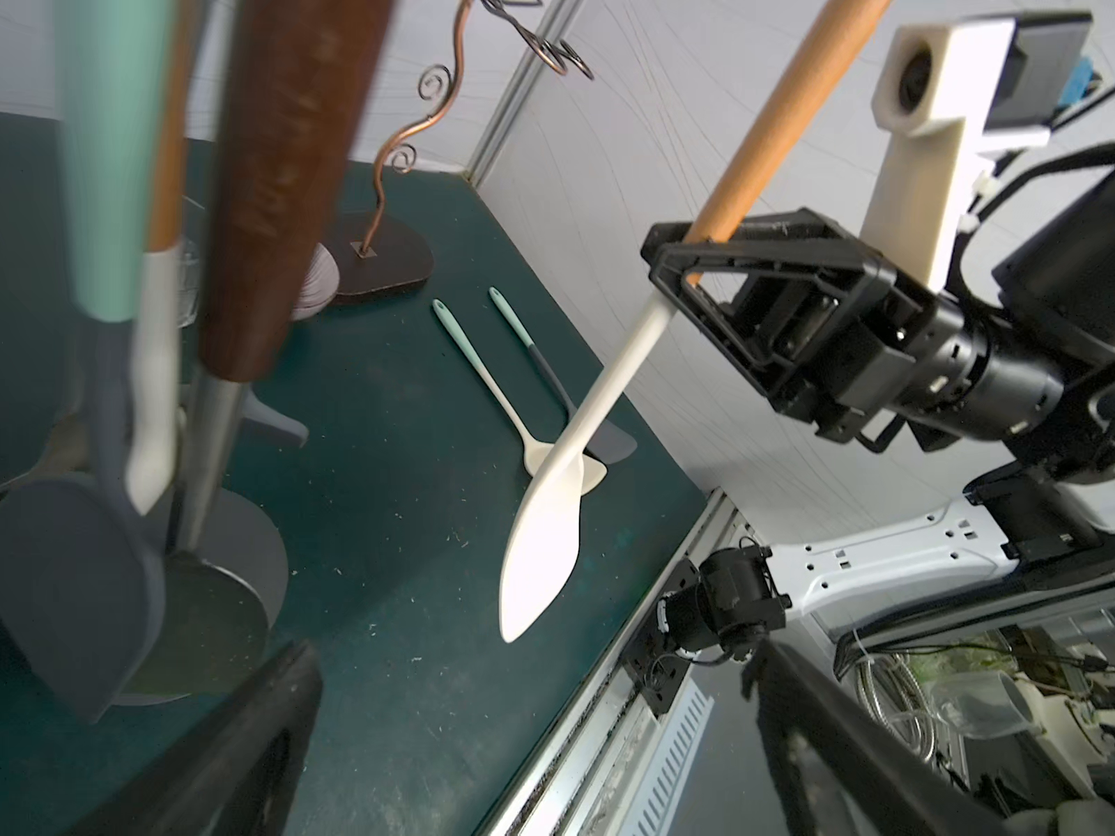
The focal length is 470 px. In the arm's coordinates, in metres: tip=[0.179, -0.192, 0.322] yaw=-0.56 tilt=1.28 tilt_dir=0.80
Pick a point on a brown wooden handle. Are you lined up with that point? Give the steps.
Brown wooden handle: pixel (304, 44)
Spot straight below the gripper: (249, 804)
Gap right in the image ~ -0.075 m, after correcting for the viewing angle (in raw pixels, the point is right of the landing spot)
Gap up in the image ~ 0.051 m
Image right, in the arm's axes = (cos(yaw), sin(yaw)) = (cos(-0.56), sin(-0.56)) = (0.847, -0.531)
Image up, in the arm's axes = (-sin(yaw), cos(yaw)) = (0.531, 0.847)
Move = gap right * image right + gap up * image up = -0.075 * (0.847, -0.531) + 0.051 * (0.531, 0.847) = (-0.036, 0.083) m
New position = tip + move = (0.179, -0.192) + (-0.036, 0.083) = (0.143, -0.109) m
Length of the move = sqrt((-0.036)**2 + 0.083**2) = 0.090 m
Lined up (within 0.02 m)? 0.090 >= 0.02, so no
